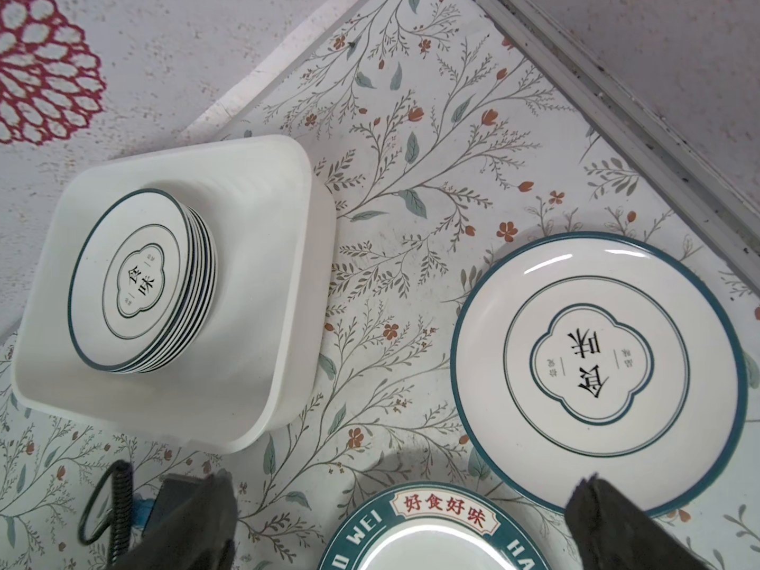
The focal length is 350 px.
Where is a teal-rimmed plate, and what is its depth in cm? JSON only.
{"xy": [431, 555], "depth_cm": 26.7}
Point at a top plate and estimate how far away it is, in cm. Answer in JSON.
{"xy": [600, 329], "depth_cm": 25.8}
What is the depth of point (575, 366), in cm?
25.9
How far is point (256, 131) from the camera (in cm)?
42.6
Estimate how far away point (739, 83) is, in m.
0.238
